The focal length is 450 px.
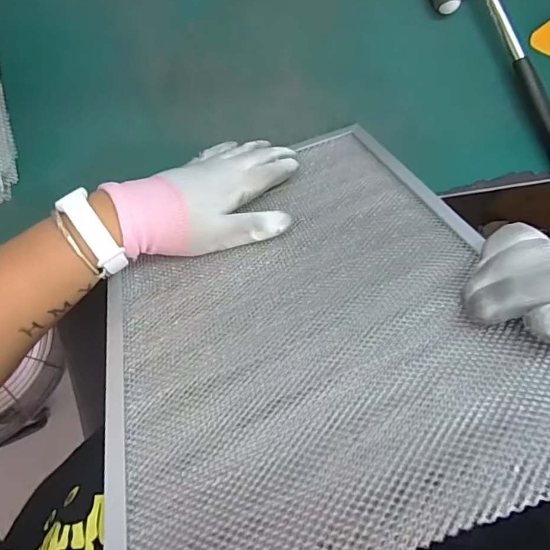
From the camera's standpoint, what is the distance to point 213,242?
345mm

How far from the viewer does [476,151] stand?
0.47 meters

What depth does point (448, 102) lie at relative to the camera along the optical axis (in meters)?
0.47

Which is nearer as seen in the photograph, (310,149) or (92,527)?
(92,527)

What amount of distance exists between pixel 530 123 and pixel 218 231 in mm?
347

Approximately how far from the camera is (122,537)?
23.0cm

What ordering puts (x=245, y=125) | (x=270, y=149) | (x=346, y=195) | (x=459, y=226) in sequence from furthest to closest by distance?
1. (x=245, y=125)
2. (x=270, y=149)
3. (x=346, y=195)
4. (x=459, y=226)

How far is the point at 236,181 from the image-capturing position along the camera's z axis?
36.8 cm

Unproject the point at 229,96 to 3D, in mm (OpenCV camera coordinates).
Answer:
(-48, -185, 449)

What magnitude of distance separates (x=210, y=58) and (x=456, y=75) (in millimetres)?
255

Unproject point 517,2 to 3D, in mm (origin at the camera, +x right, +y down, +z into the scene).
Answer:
(253, -287, 457)

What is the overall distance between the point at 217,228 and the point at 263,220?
1.41 inches

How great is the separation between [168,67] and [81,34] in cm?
8.9

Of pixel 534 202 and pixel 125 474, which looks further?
pixel 534 202

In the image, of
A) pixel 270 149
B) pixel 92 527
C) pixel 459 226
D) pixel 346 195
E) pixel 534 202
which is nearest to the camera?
pixel 92 527

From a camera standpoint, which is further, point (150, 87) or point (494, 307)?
point (150, 87)

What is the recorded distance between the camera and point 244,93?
1.470 feet

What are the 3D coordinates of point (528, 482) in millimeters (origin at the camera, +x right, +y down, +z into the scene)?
(102, 83, 197)

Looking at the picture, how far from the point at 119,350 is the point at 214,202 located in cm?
12.9

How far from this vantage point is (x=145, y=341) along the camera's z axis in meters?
0.31

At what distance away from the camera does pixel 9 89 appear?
42.5cm

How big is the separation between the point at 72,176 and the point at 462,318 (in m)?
0.40

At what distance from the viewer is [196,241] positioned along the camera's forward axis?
0.34 metres
